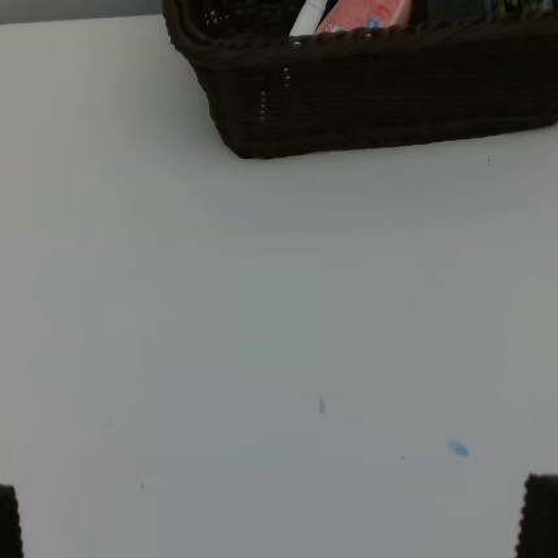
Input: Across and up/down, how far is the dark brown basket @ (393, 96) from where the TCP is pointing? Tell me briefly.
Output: 9.3cm to the right and 0.7cm up, roughly.
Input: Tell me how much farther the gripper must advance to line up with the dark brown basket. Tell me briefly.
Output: Still 41.3cm.
